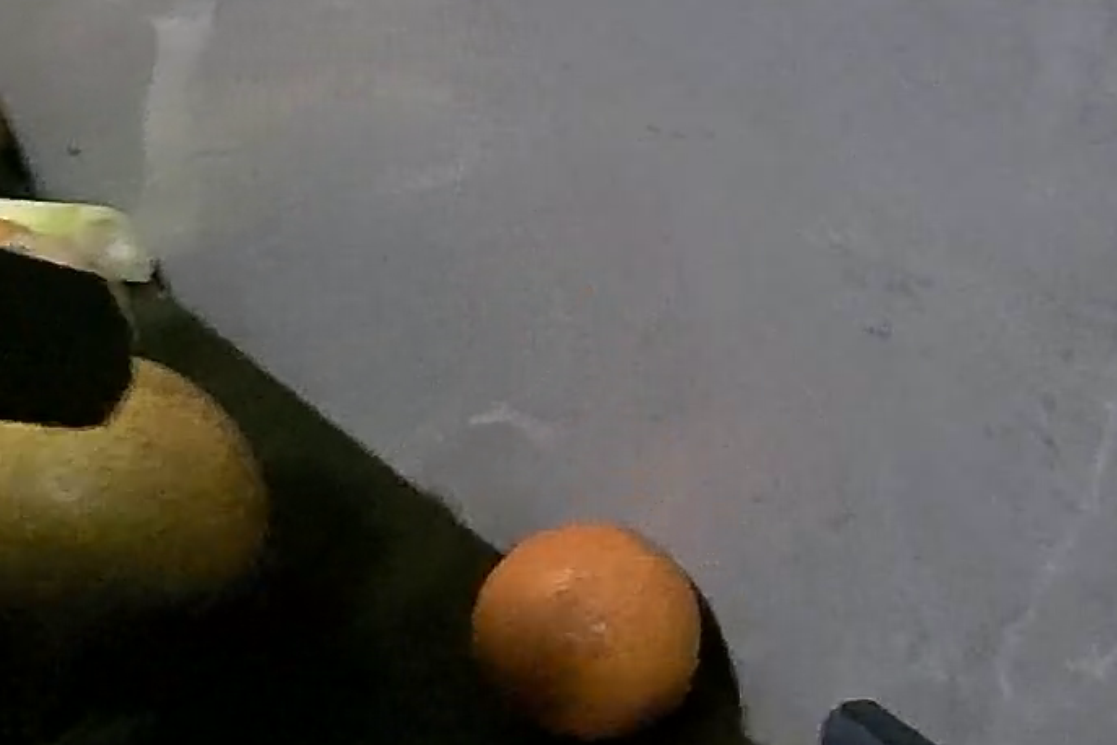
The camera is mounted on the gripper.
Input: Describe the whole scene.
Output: A round orange fruit sits near the bottom of a plain grey surface, with a larger yellowish rounded object at the left, partly hidden by something black. A pale green and white item is partly in view above it. A dark shadow covers the lower left, and a dark tip pokes in at the bottom right.
Input: Jaw opening for the orange at (587, 628)?
Output: About 3.5 centimeters
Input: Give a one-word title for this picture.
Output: Fruit
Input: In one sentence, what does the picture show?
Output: It shows an orange and a bigger yellowish rounded object on a grey surface that is partly in deep shadow.
